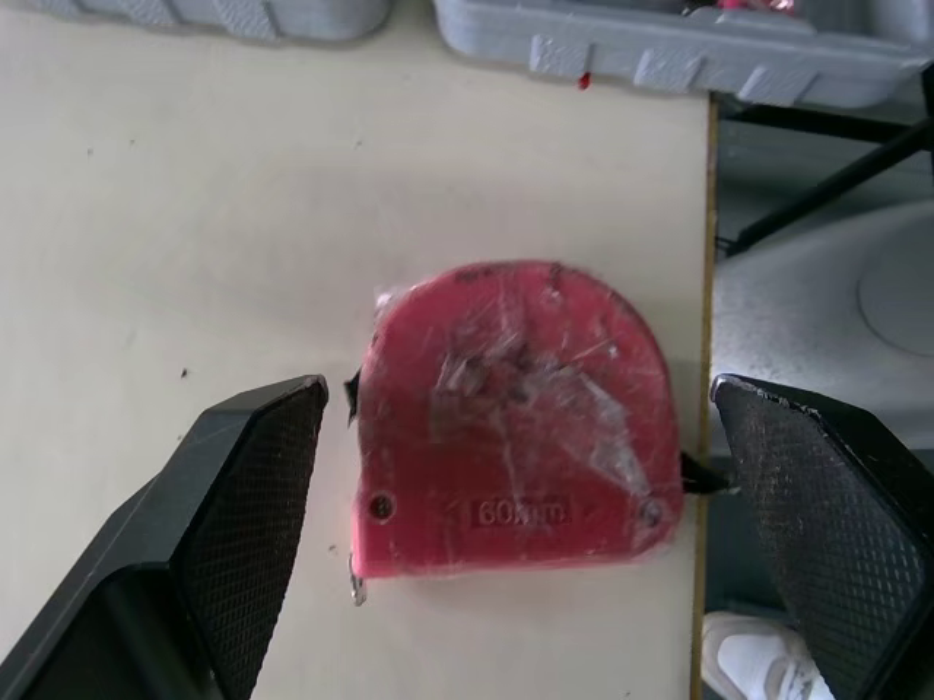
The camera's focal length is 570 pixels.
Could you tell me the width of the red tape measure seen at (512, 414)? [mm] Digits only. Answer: 54
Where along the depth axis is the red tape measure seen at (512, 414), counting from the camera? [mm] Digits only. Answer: 96
